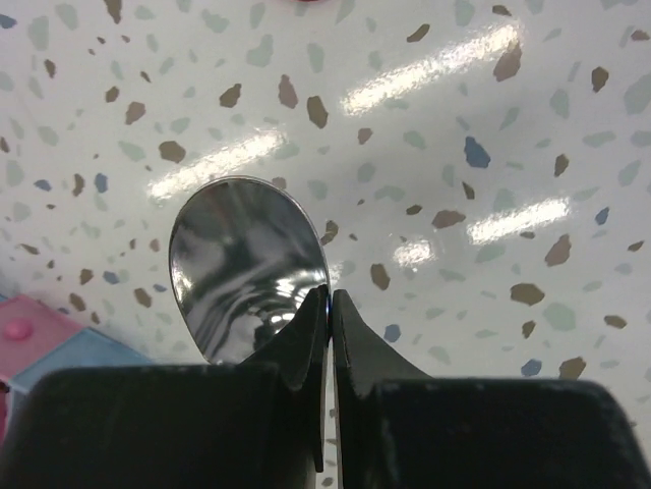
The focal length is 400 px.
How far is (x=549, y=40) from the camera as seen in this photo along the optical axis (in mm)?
218

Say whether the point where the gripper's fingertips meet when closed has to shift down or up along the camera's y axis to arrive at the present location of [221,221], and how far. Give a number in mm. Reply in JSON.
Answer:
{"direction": "up", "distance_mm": 27}

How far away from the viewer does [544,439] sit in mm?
30

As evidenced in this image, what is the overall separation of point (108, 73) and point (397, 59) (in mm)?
203

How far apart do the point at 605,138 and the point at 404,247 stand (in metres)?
0.133

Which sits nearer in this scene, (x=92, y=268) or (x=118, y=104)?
(x=118, y=104)

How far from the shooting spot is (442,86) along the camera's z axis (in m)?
0.237

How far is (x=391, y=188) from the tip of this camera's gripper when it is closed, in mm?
134

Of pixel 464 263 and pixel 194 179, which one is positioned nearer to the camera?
pixel 464 263

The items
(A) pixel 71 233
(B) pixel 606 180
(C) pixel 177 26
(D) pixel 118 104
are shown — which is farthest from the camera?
(A) pixel 71 233

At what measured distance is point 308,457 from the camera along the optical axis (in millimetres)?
63

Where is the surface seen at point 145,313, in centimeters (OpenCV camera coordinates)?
(-16.2, 5.4, 34.3)

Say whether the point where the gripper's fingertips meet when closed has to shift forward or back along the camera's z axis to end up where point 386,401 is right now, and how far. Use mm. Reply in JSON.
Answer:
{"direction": "back", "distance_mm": 116}

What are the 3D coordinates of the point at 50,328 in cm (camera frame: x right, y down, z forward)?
(-25.0, 6.8, 34.8)

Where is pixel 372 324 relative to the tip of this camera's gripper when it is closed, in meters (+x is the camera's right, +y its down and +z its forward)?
(0.031, 0.037, 0.149)

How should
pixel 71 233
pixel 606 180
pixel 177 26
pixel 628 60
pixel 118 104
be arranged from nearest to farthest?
1. pixel 628 60
2. pixel 606 180
3. pixel 177 26
4. pixel 118 104
5. pixel 71 233

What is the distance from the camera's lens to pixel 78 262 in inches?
13.44

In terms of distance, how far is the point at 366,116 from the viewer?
0.252 meters

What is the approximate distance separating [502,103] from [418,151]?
55 mm

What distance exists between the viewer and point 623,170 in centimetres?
23.0

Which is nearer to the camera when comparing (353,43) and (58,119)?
(353,43)

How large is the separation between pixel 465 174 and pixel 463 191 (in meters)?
0.010

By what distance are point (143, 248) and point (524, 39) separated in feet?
0.989

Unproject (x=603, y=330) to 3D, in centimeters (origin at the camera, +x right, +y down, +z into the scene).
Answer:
(17.9, 5.3, 26.2)

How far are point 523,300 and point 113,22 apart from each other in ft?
1.098

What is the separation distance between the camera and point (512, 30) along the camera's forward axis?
0.724ft

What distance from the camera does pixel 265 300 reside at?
0.471ft
